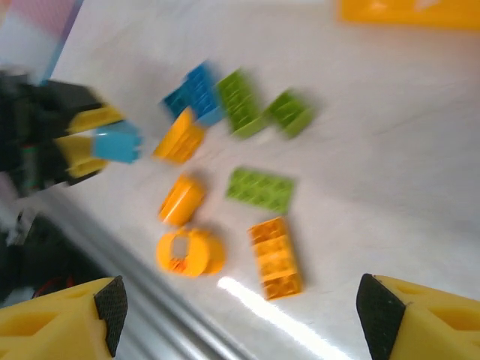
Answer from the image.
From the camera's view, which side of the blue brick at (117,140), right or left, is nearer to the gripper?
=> Right
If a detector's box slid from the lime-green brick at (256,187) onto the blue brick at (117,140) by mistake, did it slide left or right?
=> Left
